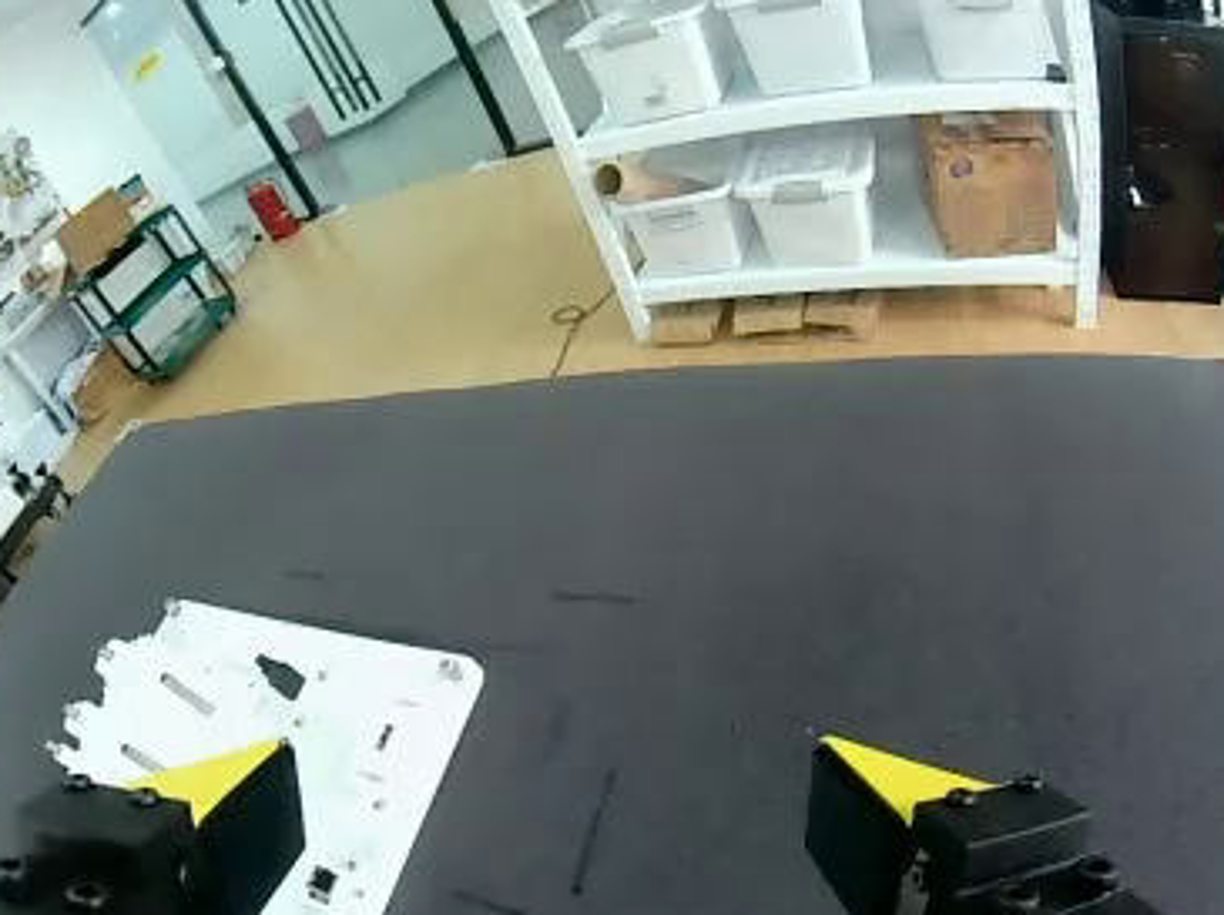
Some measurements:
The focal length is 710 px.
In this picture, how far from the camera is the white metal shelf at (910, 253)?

Around 52.1 inches.

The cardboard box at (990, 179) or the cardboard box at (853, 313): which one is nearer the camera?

The cardboard box at (990, 179).

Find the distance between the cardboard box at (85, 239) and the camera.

Around 99.6 inches.

